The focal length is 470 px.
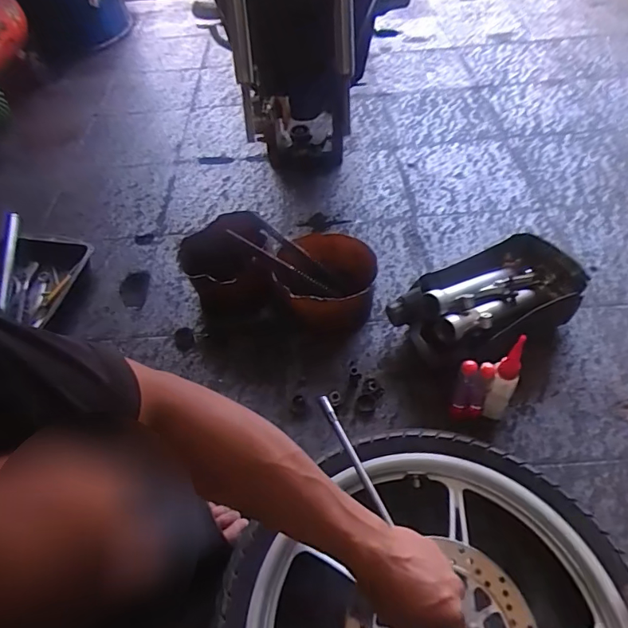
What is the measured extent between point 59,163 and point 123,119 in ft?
0.826

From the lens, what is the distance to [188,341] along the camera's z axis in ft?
3.018

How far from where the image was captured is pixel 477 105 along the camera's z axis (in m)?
1.351

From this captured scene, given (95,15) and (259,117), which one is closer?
(259,117)

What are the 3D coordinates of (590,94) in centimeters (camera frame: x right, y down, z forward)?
(78.9, -62.8, 134.1)

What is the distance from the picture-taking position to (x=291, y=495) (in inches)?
16.20

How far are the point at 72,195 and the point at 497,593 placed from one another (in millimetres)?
1246

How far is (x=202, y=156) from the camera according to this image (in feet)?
4.282

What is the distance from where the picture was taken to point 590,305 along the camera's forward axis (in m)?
0.892

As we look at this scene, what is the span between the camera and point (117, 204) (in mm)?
1182

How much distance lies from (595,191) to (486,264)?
451mm

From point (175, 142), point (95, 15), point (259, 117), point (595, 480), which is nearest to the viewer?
point (595, 480)

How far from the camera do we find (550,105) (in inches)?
52.19

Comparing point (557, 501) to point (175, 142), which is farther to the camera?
point (175, 142)

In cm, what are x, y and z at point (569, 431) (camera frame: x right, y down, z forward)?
(40.5, 18.7, 74.5)

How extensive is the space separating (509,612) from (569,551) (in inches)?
5.00

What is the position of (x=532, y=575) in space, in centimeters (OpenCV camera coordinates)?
(29.2, 34.8, 62.6)

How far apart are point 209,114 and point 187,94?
0.579 feet

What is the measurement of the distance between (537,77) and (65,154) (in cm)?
142.5

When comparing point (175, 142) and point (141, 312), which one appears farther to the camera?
point (175, 142)

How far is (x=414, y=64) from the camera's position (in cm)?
154.1

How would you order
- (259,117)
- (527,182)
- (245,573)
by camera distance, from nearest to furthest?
(245,573) → (259,117) → (527,182)

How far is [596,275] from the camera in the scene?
0.942m
